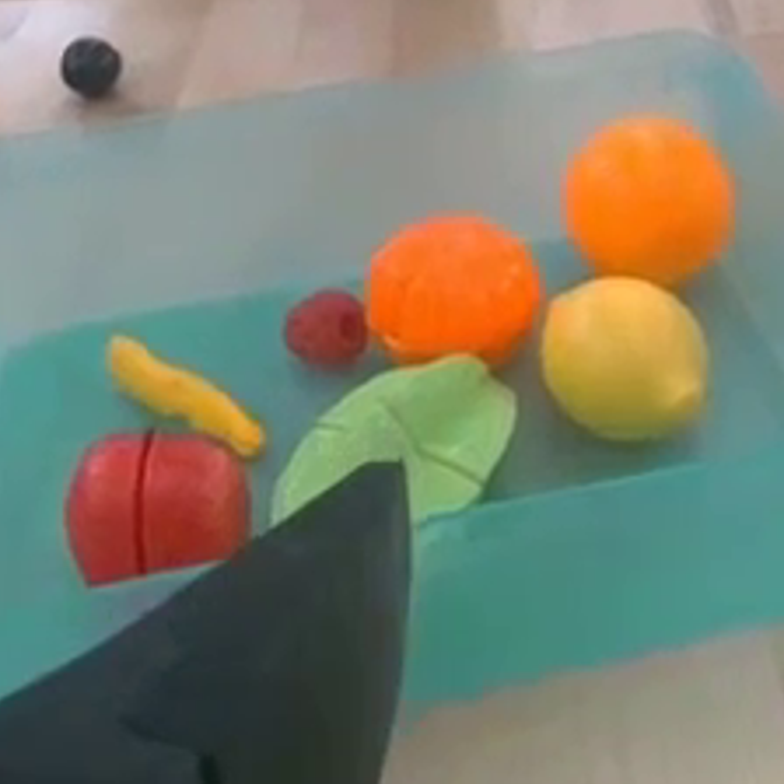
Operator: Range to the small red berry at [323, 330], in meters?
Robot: Relative to the camera, the small red berry at [323, 330] sits at a depth of 0.341 meters.
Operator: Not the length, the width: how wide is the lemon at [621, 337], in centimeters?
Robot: The real-world width of the lemon at [621, 337] is close to 4.4 centimeters.
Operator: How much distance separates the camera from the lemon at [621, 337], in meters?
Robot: Looking through the camera, the lemon at [621, 337] is about 0.296 meters away.
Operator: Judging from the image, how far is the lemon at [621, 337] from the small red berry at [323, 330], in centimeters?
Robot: As the crow flies, the lemon at [621, 337] to the small red berry at [323, 330] is 9.7 centimeters.
